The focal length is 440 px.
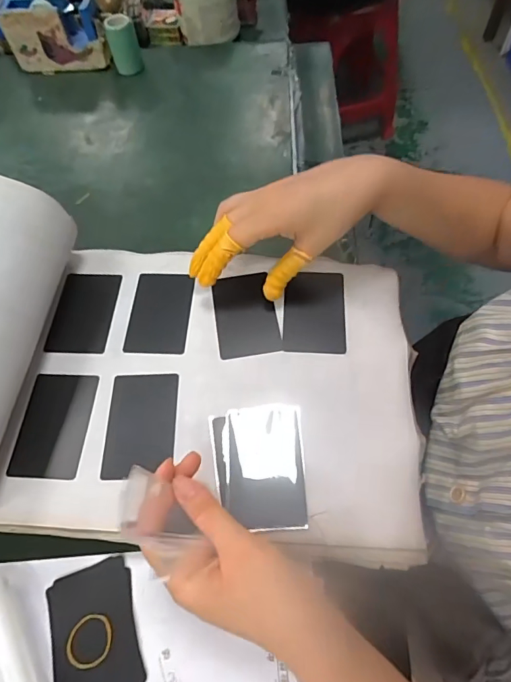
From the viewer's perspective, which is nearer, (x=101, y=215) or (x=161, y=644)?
(x=161, y=644)

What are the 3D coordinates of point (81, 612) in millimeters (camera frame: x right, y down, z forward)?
(-126, 196, 318)

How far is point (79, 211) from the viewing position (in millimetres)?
522

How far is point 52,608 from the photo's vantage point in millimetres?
323

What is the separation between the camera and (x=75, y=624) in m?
0.315

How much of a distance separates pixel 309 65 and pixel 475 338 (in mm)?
508

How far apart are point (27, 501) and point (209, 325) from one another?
193mm

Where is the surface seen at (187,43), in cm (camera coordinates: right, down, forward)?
(-11.1, -48.2, 71.2)

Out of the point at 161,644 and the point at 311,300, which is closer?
the point at 161,644

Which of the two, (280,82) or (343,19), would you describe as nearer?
(280,82)

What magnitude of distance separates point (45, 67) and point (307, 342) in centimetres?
60.8

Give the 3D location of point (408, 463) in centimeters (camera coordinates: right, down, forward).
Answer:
(11.5, 9.2, 33.0)

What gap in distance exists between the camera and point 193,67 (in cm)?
63.4

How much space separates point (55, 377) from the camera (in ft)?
1.211

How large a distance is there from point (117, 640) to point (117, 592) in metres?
0.030

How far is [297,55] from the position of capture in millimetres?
654

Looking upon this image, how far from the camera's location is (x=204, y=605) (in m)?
0.244

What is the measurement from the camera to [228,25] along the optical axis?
0.676 metres

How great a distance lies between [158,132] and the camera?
1.869ft

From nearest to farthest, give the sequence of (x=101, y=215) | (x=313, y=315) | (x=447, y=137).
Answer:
(x=313, y=315) < (x=101, y=215) < (x=447, y=137)

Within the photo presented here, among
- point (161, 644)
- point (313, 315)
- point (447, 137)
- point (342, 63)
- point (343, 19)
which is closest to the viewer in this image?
point (161, 644)

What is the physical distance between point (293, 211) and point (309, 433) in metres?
0.172

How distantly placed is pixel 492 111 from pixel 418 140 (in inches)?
11.31
